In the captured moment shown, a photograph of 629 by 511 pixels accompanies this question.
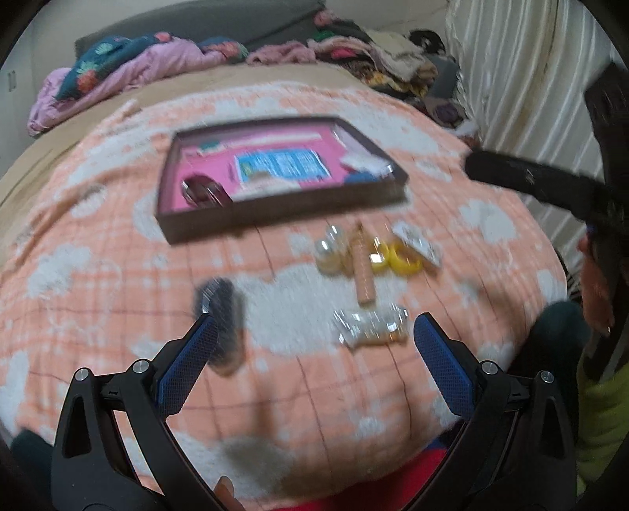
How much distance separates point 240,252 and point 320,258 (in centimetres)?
7.8

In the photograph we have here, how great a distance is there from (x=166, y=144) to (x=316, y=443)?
0.49 metres

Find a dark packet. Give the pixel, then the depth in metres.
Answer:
(221, 314), 0.167 metres

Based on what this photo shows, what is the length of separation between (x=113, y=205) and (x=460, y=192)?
0.55 metres

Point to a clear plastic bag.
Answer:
[370,328]

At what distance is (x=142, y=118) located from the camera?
461mm

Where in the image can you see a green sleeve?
(601, 413)

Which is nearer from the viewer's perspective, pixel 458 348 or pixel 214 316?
pixel 458 348

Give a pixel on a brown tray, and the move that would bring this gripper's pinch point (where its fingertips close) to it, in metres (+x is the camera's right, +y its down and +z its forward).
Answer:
(275, 208), offset (-0.039, -0.078, 0.116)

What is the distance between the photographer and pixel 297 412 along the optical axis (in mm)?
152

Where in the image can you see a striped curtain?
(531, 78)

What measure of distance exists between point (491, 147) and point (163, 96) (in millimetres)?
1889

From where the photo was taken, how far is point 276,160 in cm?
33.5

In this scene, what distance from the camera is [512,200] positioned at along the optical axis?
39.2 centimetres

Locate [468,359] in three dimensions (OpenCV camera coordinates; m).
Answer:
(0.056, 0.040, 0.069)

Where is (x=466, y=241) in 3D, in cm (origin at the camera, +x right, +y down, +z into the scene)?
(20.6, -1.1, 28.0)

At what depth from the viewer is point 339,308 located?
21.1 centimetres

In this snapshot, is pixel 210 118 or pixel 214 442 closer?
pixel 214 442

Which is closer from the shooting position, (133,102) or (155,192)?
(155,192)

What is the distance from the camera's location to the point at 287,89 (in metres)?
0.66

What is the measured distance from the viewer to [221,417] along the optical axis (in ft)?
0.46

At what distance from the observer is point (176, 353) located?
7.4cm

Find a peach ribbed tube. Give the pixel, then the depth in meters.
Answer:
(363, 271), 0.220 meters
